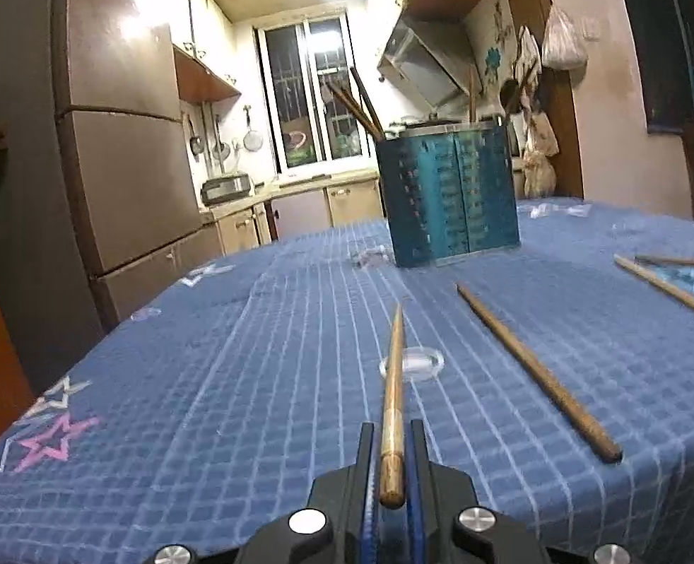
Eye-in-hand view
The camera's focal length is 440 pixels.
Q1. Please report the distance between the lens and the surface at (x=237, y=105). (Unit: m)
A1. 3.338

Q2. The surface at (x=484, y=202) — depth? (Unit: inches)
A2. 17.5

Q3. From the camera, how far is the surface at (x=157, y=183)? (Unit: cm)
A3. 104.3

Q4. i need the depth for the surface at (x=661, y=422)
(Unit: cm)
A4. 13.6

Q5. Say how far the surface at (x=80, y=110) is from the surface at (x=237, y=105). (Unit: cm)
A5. 286.6

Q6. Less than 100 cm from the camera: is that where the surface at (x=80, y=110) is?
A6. Yes.

